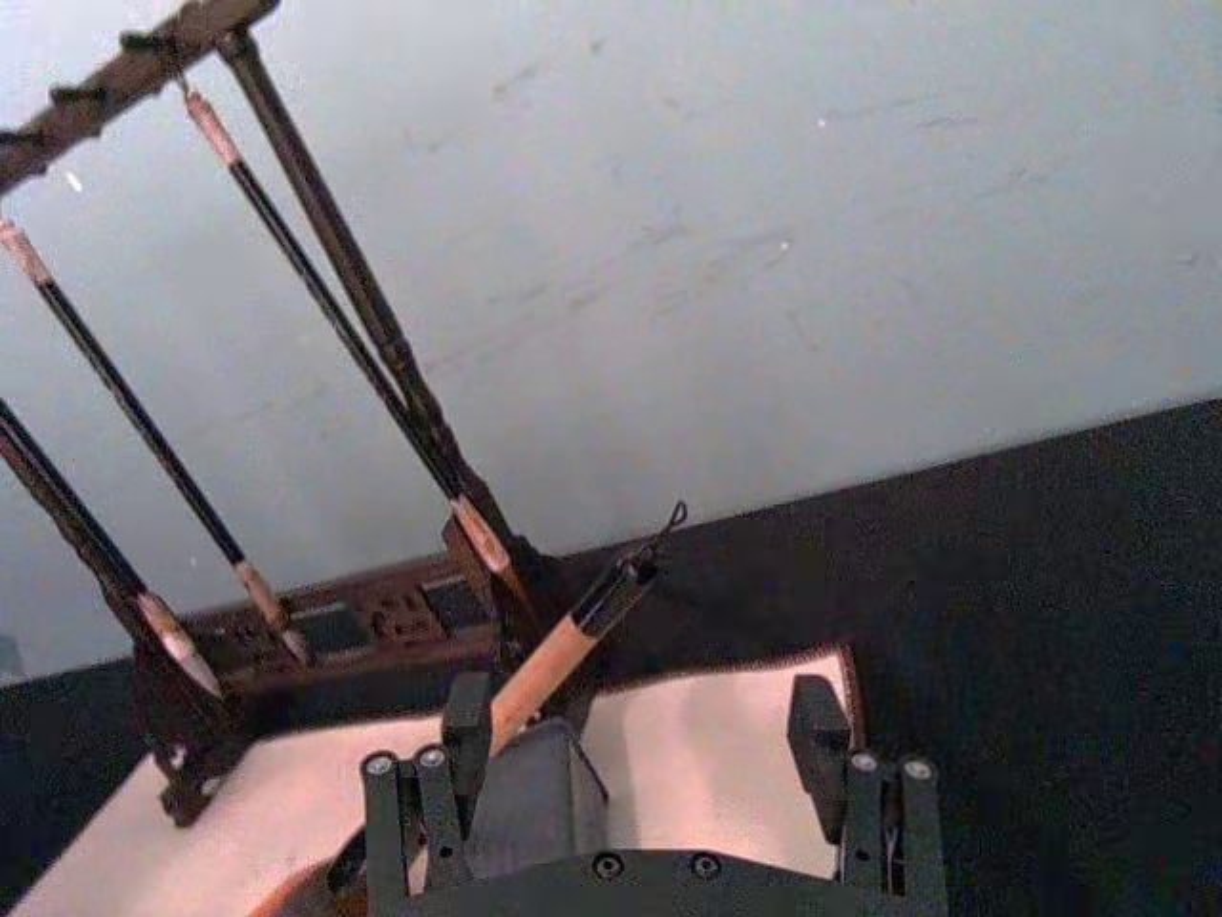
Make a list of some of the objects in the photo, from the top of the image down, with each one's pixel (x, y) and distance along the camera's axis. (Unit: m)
1. white paper sheet: [699, 761]; 0.321 m
2. gray box: [541, 801]; 0.281 m

